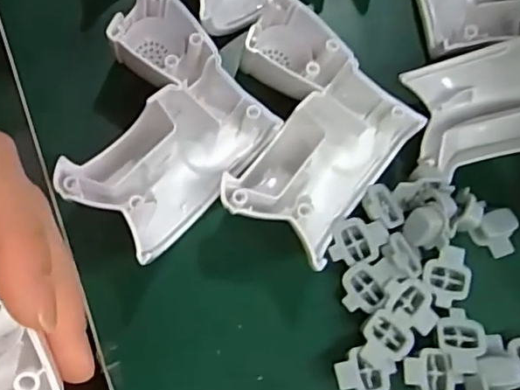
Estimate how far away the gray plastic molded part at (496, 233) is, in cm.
26.9
